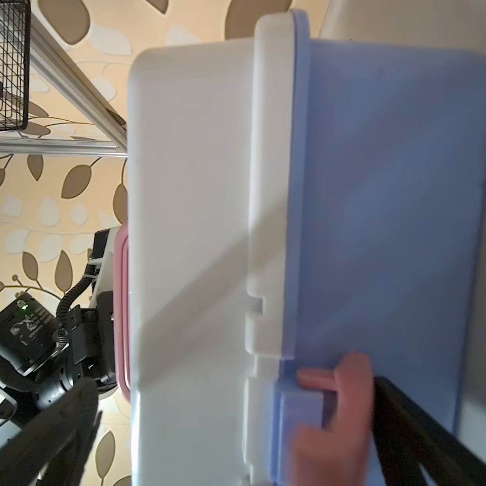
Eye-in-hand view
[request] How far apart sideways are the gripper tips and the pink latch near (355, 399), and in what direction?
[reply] right: 3.8 centimetres
